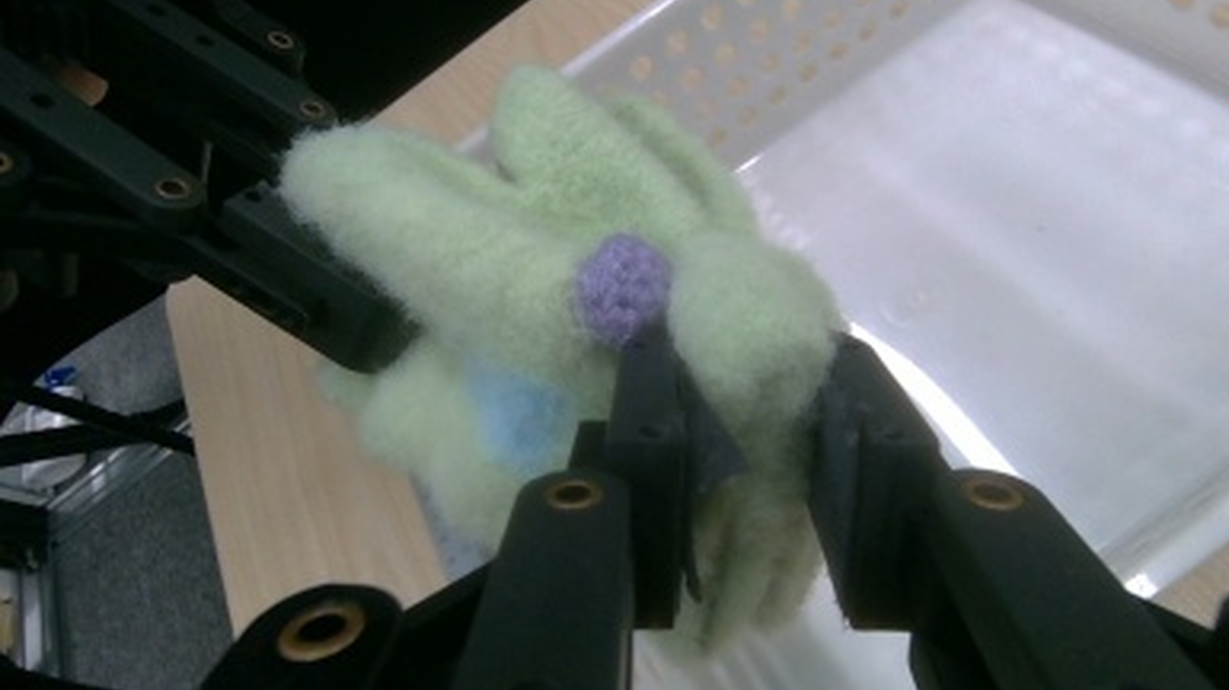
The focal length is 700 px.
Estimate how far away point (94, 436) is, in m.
1.218
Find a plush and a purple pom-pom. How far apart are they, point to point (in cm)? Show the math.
Plush: at (550, 247), depth ~ 9.3 cm
Purple pom-pom: at (624, 285), depth ~ 8.9 cm
Difference across the image ~ 1.1 cm
Depth difference = 9.3 - 8.9 = 0.4 cm
Total distance = sqrt(difference across the image**2 + depth difference**2) = sqrt(1.1**2 + 0.4**2) = 1.2 cm
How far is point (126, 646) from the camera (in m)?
1.115
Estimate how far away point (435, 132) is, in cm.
37.0
